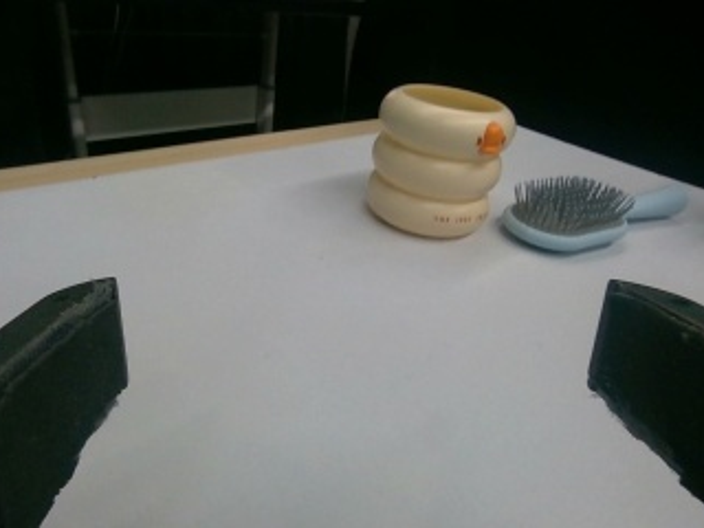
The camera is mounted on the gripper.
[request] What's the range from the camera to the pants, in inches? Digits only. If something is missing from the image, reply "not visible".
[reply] not visible
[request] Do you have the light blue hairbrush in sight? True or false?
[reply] true
